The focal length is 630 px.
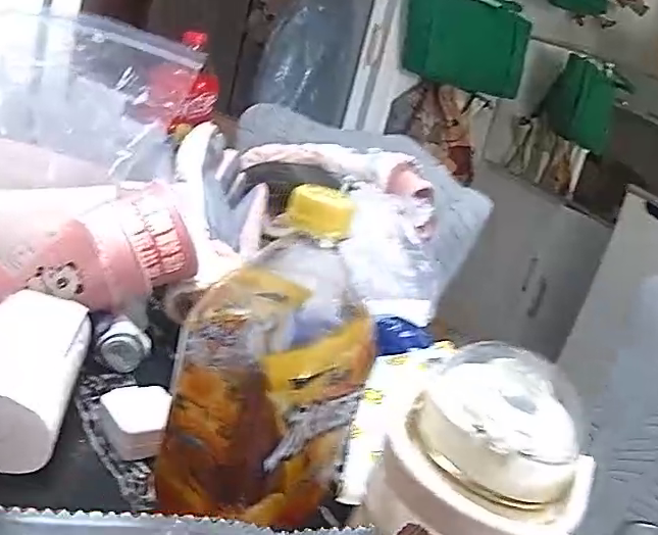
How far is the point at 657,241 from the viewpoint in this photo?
5.197ft

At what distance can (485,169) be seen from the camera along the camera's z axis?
231.8 cm

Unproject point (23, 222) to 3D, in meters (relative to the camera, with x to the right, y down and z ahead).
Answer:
(-0.221, -0.043, 0.428)

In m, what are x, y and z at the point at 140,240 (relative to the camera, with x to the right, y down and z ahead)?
(-0.140, -0.023, 0.461)

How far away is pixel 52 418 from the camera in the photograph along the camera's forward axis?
1.056 feet

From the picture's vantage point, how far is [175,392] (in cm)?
30.4

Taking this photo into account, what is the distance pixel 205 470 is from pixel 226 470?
13mm

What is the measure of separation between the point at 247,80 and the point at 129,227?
7.505 feet

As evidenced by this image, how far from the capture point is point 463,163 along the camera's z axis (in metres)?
2.112

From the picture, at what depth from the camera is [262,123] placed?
0.866 meters

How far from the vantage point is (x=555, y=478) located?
0.245 m

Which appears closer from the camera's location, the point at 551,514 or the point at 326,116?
the point at 551,514

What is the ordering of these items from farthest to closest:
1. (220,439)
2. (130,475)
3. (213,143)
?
(213,143)
(130,475)
(220,439)

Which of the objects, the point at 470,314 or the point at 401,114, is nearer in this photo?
the point at 401,114

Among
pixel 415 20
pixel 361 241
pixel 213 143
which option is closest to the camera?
pixel 361 241

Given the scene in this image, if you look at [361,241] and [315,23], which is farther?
[315,23]

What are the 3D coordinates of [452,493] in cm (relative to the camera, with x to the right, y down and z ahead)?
(5.0, 8.3, 22.6)

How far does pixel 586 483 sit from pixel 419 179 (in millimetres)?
413

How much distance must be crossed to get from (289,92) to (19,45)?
1722 mm

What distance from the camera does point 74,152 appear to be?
0.520 metres

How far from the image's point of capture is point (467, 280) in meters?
2.301

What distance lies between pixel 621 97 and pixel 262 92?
5.169ft
